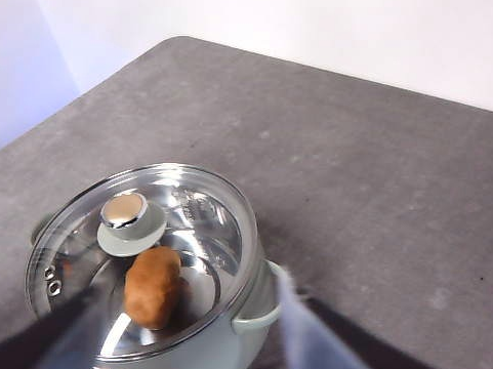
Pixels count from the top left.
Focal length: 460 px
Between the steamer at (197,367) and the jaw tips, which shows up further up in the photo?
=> the jaw tips
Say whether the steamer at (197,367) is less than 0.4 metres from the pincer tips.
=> yes
